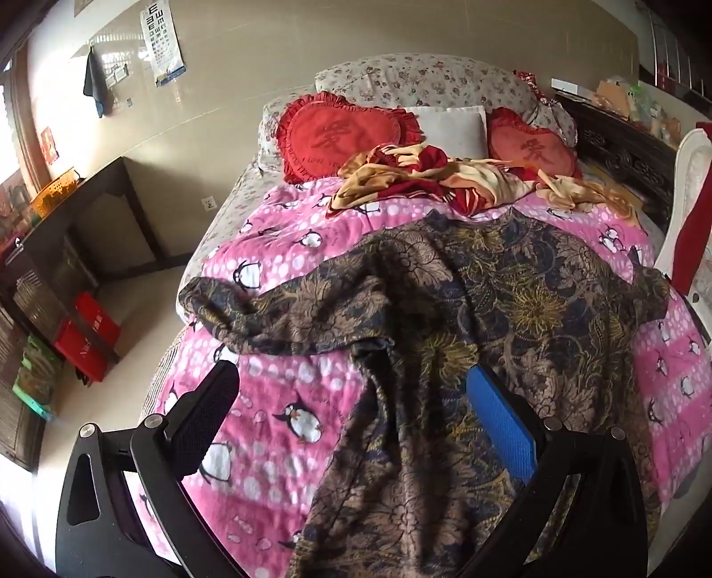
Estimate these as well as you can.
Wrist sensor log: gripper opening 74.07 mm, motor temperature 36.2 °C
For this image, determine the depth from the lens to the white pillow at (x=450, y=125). 716 millimeters.
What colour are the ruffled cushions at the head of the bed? Red
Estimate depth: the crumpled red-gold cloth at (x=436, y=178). 464 millimeters or so.
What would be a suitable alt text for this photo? Two gripper jaws reach over a dark floral garment spread on a bed with a penguin-print cover.
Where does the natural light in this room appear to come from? Bright daylight comes in from the left edge of the photo.
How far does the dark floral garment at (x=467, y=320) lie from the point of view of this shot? That's 316 millimeters.
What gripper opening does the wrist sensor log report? 74.07 mm
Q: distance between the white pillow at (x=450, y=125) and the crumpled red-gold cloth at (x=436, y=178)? About 433 millimeters.
